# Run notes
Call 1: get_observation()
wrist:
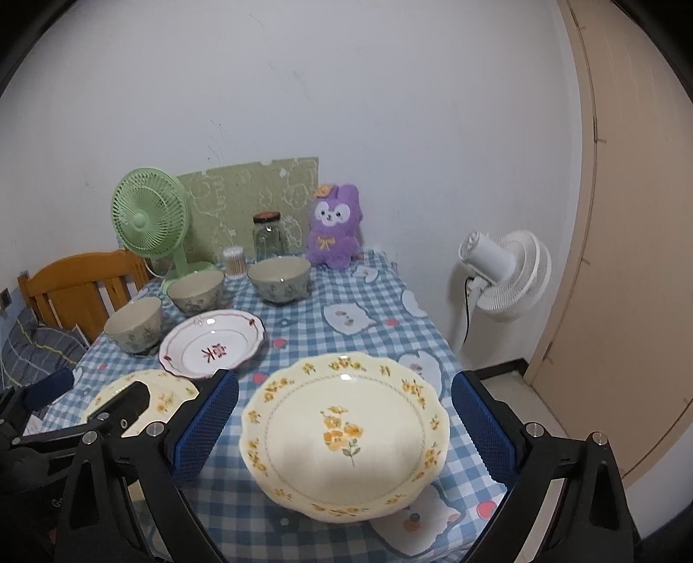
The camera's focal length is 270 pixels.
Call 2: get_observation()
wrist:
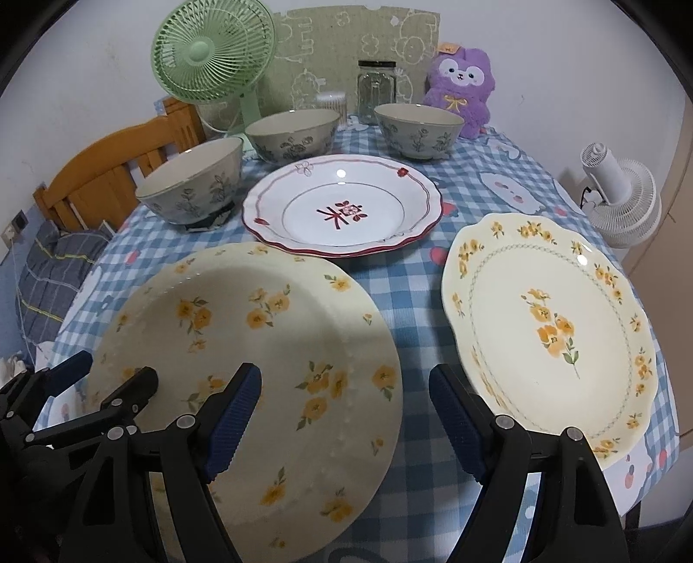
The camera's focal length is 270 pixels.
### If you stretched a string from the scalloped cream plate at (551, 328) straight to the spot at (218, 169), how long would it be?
Around 11.9 inches.

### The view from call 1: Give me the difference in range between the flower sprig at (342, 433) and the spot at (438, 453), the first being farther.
Around 2.1 inches.

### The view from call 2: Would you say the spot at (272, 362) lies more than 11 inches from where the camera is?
No.

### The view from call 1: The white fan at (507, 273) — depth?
Around 25.3 inches.

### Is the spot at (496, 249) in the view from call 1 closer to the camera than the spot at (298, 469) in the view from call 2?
No.

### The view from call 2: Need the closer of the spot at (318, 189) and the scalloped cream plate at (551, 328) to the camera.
The scalloped cream plate at (551, 328).

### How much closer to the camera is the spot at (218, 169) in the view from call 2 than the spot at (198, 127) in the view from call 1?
13.3 inches.

